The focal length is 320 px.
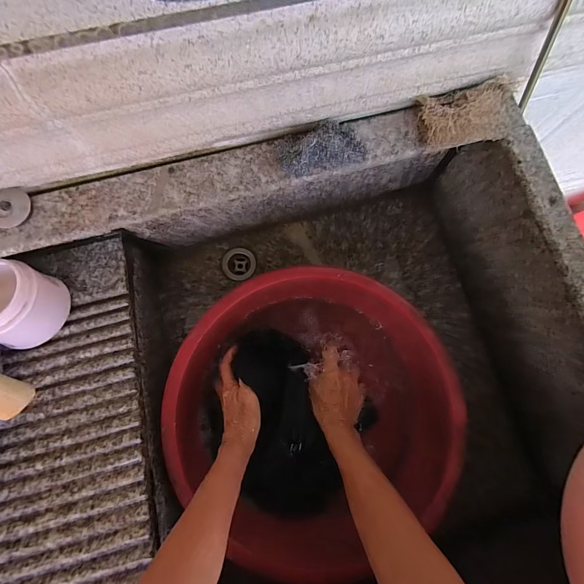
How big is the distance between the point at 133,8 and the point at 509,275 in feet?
1.689

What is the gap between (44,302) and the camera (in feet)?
1.314

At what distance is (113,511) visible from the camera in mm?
361

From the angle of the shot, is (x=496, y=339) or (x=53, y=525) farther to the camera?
(x=496, y=339)

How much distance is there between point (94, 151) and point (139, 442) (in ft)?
1.081

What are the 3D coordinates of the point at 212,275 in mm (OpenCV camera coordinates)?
(-140, -29, 570)

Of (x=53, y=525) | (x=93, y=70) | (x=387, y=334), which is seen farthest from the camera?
(x=387, y=334)

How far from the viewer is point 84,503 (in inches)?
14.32

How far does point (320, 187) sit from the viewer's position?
51.4cm

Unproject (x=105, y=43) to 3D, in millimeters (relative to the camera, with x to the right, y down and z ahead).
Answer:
(-138, -184, 241)

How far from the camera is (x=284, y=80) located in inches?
12.25

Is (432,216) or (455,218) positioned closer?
(455,218)

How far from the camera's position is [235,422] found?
1.303ft

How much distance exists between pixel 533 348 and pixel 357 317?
0.246 metres

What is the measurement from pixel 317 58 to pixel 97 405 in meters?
0.448

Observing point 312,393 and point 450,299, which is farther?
point 450,299

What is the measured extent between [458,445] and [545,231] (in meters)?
0.276

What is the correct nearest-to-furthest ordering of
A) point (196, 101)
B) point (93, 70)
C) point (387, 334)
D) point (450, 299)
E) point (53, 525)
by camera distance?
point (93, 70) → point (196, 101) → point (53, 525) → point (387, 334) → point (450, 299)

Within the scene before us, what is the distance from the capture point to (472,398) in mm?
540

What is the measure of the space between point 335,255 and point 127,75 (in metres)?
0.402

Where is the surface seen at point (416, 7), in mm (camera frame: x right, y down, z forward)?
(104, -238, 271)

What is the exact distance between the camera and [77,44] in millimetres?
238

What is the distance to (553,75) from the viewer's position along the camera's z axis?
418mm
